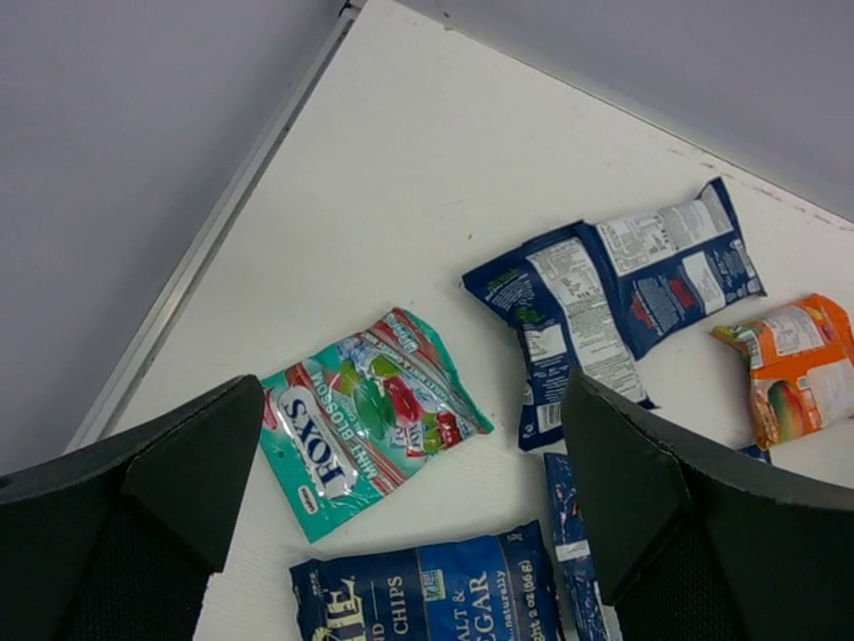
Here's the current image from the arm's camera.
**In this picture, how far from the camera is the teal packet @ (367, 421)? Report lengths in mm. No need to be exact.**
approximately 424 mm

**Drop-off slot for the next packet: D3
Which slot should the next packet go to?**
D3

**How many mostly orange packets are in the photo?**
One

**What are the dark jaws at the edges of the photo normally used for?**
Gripping and picking up objects

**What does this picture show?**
Several snack and candy packets lie on a white surface with grey walls, seen between the two dark jaws of a gripper.

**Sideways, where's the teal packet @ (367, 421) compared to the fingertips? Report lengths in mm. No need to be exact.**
46 mm to the left

